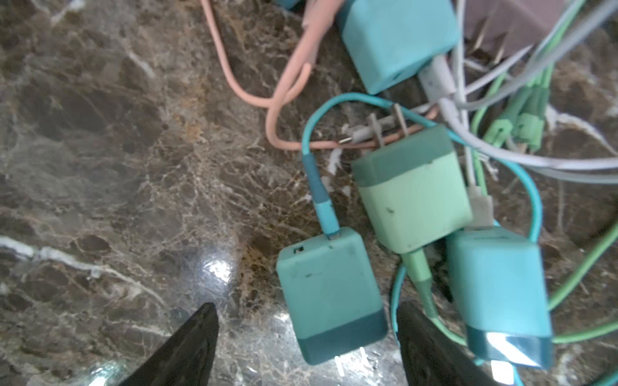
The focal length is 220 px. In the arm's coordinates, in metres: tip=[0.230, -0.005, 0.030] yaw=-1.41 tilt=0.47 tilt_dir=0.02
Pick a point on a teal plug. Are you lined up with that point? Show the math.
Teal plug: at (331, 292)
Spot straight below the gripper: (304, 317)
Error right in the image ≈ 0.012 m
Error up in the image ≈ 0.010 m
Image right, in the arm's axes = (cos(yaw), sin(yaw)) = (cos(-1.41), sin(-1.41)) = (0.160, -0.987)
Image up, in the arm's axes = (-sin(yaw), cos(yaw)) = (0.987, 0.160)
Move = error right × image right + error up × image up = 0.012 × (0.160, -0.987) + 0.010 × (0.987, 0.160) = (0.012, -0.010) m
New position = tip + move = (0.230, -0.005) + (0.012, -0.010) = (0.242, -0.015) m
Distance to move = √(0.012² + (-0.010)²) = 0.016 m
Lined up (within 0.02 m)? 0.016 < 0.02, so yes
